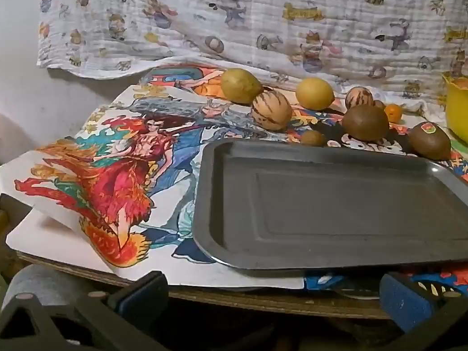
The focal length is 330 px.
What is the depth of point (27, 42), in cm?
56.8
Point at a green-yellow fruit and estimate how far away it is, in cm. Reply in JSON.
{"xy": [240, 85], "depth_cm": 48.5}
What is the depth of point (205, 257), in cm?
22.3
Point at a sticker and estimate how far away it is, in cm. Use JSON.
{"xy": [429, 128], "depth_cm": 42.9}
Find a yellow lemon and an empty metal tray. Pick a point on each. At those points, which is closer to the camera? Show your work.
Yellow lemon: pixel (315, 93), depth ~ 51.4 cm
Empty metal tray: pixel (343, 206), depth ~ 30.1 cm
Compare the depths: 30.1 < 51.4
Answer: empty metal tray
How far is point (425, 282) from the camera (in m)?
0.23
